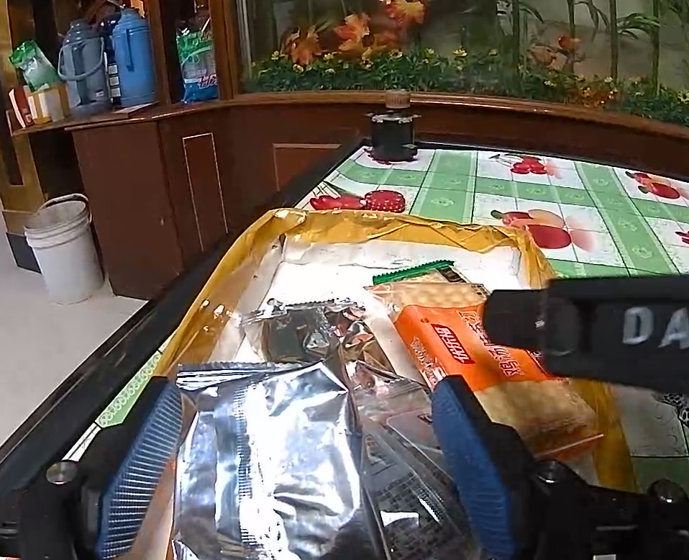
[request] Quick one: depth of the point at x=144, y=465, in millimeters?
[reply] About 85 millimeters.
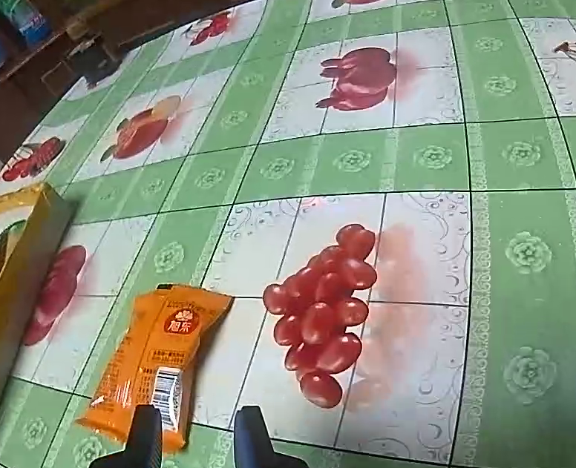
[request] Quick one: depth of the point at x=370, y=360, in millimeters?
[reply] About 185 millimeters.
